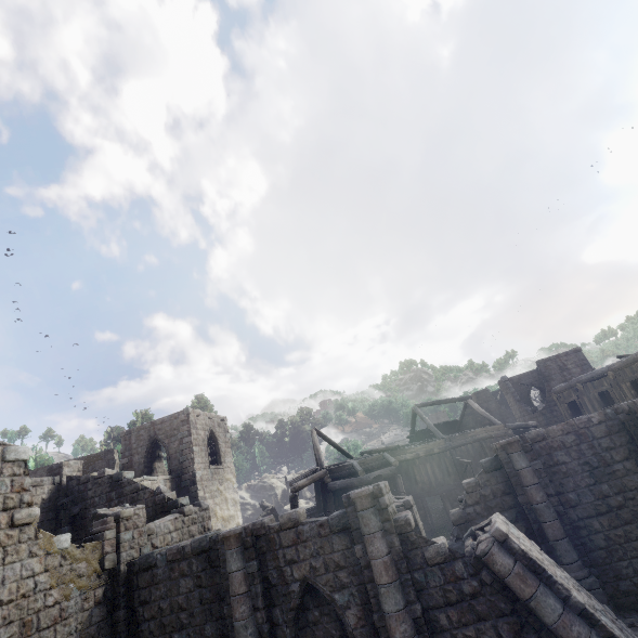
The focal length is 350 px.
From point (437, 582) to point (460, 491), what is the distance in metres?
16.2

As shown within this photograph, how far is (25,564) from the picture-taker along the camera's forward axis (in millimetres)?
10312

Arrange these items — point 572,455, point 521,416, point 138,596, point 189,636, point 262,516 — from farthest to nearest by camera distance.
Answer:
point 521,416
point 262,516
point 572,455
point 138,596
point 189,636

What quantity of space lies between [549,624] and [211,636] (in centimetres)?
974

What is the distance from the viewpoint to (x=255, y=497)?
43.7 m

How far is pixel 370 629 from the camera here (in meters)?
9.74

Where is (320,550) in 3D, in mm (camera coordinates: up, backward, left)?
(-7279, -10826, -39)

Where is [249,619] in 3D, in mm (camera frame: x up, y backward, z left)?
(-9076, -10462, 2082)

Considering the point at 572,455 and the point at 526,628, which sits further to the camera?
the point at 572,455

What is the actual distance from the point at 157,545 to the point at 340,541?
8.83 metres

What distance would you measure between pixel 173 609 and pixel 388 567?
25.0ft

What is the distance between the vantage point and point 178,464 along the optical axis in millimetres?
25313

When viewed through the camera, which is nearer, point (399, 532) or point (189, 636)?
point (399, 532)

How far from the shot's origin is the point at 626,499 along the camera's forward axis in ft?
41.3

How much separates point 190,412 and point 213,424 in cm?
353

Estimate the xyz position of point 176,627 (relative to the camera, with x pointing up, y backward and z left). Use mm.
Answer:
(-10204, -11453, 4699)

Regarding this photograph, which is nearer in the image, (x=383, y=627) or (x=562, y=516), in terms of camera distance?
(x=383, y=627)

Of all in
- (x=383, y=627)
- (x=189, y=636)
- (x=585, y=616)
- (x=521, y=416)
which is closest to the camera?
(x=585, y=616)

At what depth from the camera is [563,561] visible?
1221 centimetres

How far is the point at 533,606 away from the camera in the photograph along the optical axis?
849cm

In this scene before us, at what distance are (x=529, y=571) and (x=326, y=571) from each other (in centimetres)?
558

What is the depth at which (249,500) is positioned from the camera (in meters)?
42.4

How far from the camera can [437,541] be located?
1018cm
